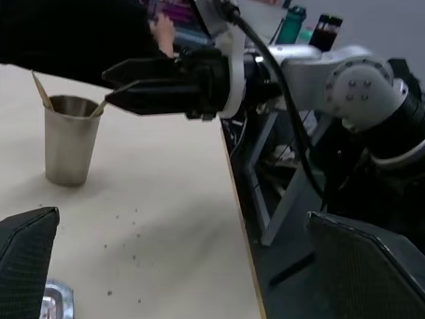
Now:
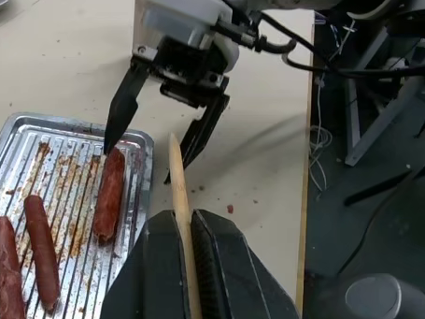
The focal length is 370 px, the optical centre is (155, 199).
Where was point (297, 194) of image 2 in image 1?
out of view
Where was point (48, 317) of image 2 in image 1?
out of view
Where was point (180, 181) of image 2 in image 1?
moved
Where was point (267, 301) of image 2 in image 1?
on the gripper
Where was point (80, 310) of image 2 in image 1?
out of view
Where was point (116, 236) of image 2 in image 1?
out of view
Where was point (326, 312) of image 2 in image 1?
out of view
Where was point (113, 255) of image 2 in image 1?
out of view
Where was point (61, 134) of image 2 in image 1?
out of view
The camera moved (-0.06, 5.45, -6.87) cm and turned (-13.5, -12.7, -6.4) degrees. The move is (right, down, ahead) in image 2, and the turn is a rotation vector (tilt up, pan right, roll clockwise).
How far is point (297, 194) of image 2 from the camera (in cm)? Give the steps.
In image 1: out of view, so can't triangulate
Estimated depth ≈ 36.2 cm
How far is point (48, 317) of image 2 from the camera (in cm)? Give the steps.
In image 1: out of view, so can't triangulate
Estimated depth ≈ 23.9 cm
